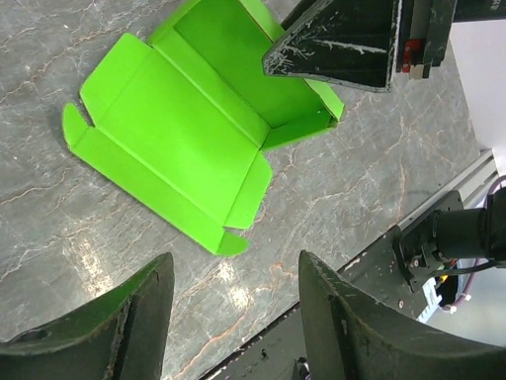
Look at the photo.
Find the depth of the green cardboard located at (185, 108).
Answer:
About 11 in
The green cardboard sits on which side of the fingers, left or right?
Answer:
Left
